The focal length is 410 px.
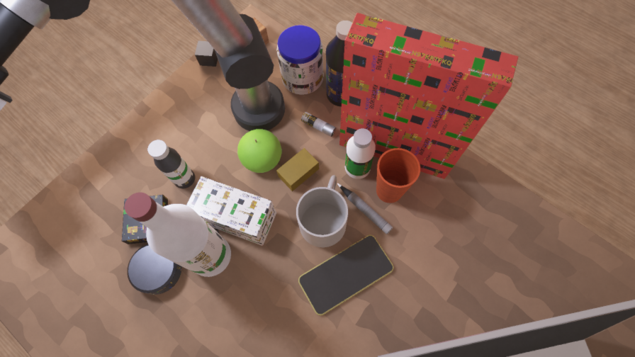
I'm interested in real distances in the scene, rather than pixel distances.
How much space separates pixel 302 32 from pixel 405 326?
1.827 feet

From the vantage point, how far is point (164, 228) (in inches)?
20.18

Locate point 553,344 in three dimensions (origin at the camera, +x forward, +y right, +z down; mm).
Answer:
(637, 365, 257)

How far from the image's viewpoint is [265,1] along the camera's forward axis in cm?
211.7

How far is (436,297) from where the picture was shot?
70.7 cm

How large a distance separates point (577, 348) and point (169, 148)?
2.430ft

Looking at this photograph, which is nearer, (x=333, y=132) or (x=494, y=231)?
(x=494, y=231)

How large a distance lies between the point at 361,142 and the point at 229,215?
0.822 feet

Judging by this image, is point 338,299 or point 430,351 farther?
point 338,299

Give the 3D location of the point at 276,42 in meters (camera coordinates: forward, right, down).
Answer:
(0.911, -0.091, -0.299)

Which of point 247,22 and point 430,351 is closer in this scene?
point 430,351

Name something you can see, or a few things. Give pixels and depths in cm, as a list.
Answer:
- cup (396, 173): 75.8 cm
- jar (300, 59): 75.5 cm
- bottle (171, 164): 70.1 cm

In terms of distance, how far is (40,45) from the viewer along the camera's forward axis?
2.053 metres

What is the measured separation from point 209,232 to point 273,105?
310 mm

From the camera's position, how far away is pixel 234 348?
2.251 ft

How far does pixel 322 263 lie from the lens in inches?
28.59

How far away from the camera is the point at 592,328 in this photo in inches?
22.22

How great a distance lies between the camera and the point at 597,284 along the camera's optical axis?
0.708m
